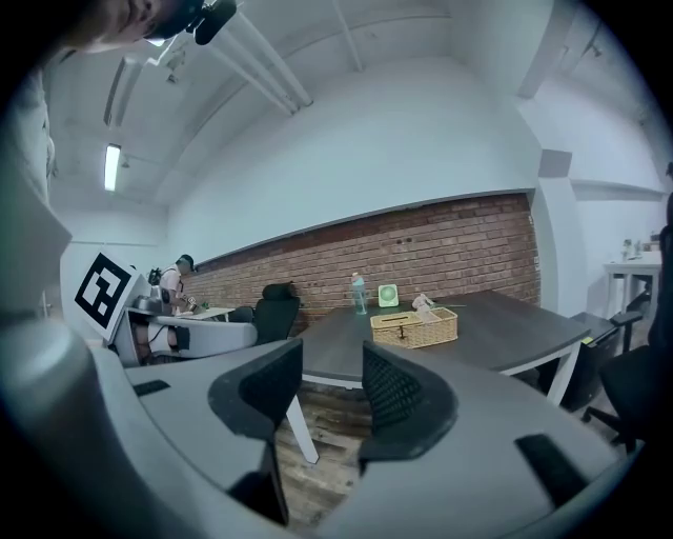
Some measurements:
Please report the distance between the lens and the surface at column 208, row 244. No need to be exact. -> About 6ft.
Please report the distance between the lens and the surface at column 253, row 160. No need to be exact. -> About 5ft.
Please report the distance between the lens and the surface at column 381, row 252. No need to be exact. -> About 4ft.
Please report the distance between the lens and the surface at column 368, row 214. No need to be exact. -> About 4ft.
Please report the distance between the lens and the surface at column 211, row 281. No need to be exact. -> About 7ft.
Please report the distance between the lens and the surface at column 287, row 228. No need to be exact. -> About 4ft.
Calculate the distance from the surface at column 368, row 214 to the surface at column 253, row 160. No need to be exact. -> About 5ft.
